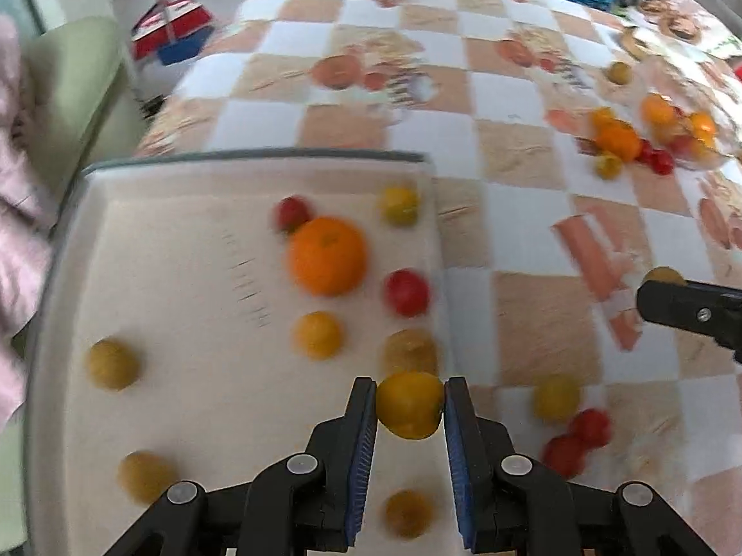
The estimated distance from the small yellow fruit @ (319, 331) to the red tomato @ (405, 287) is 1.8 in.
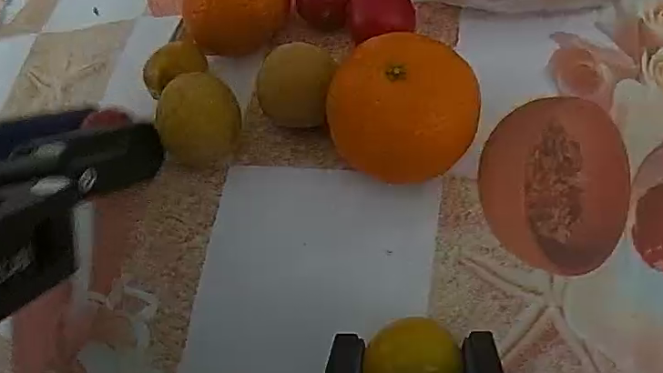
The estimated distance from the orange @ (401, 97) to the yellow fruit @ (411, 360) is 2.3 in.
